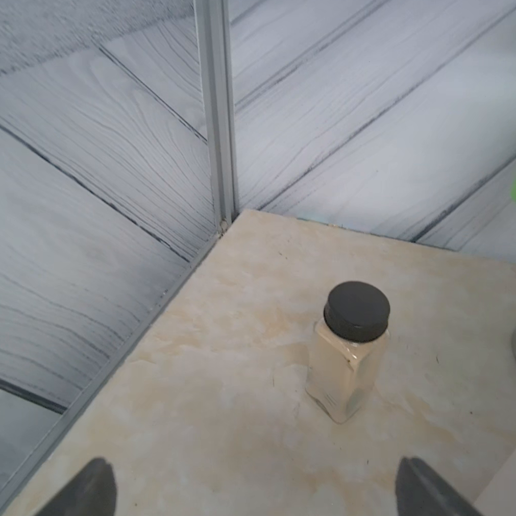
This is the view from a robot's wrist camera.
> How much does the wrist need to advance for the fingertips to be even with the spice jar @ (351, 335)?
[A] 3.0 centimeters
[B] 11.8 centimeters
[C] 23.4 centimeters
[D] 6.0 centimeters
[B]
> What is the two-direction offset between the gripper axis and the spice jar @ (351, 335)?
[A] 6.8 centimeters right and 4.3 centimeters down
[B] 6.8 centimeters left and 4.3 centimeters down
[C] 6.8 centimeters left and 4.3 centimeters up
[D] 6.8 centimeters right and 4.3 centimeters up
[A]
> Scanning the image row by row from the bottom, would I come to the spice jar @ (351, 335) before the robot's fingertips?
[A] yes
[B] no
[B]
